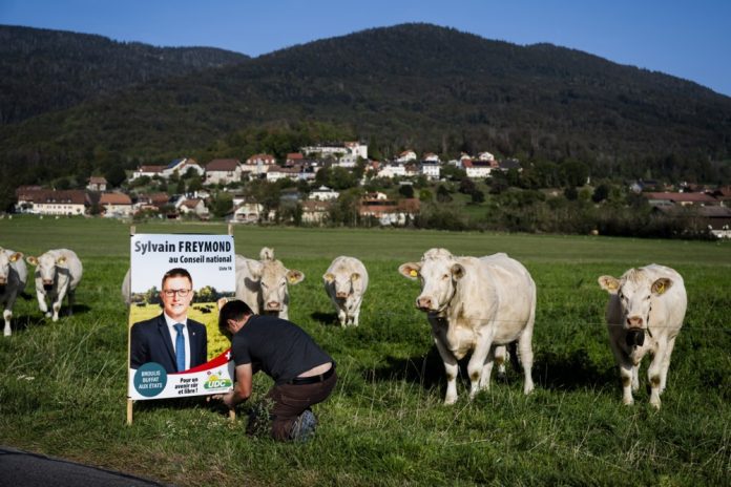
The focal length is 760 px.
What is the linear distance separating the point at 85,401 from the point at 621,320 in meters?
7.39

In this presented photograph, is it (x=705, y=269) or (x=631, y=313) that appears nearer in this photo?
(x=631, y=313)

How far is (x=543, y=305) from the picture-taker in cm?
2164

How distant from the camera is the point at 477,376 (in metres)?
10.7

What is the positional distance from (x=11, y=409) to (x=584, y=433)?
7052 mm

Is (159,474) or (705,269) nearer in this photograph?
(159,474)

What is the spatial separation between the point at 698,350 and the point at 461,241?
62.3 m

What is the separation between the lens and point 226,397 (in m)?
9.09

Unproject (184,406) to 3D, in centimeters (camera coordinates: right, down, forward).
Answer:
(-245, 221, 1023)

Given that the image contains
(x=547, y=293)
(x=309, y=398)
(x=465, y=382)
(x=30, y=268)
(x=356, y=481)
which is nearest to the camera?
(x=356, y=481)

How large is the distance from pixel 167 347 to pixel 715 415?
6.92 meters

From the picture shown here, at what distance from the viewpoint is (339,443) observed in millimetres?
7883

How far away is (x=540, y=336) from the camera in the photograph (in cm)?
1523

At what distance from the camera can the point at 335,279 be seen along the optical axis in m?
19.3

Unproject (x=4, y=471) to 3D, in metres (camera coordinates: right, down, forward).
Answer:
(-3.49, 2.21, 7.33)

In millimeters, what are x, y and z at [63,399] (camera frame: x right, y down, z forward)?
(-4003, 2068, 10047)

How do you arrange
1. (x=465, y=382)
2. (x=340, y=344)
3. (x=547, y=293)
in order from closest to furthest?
(x=465, y=382) < (x=340, y=344) < (x=547, y=293)

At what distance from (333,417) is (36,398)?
13.3 feet

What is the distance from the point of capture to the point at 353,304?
19.2m

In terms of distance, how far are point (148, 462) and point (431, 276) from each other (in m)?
4.48

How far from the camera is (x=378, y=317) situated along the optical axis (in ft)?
63.0

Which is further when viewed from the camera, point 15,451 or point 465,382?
point 465,382

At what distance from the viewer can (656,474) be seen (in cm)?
728
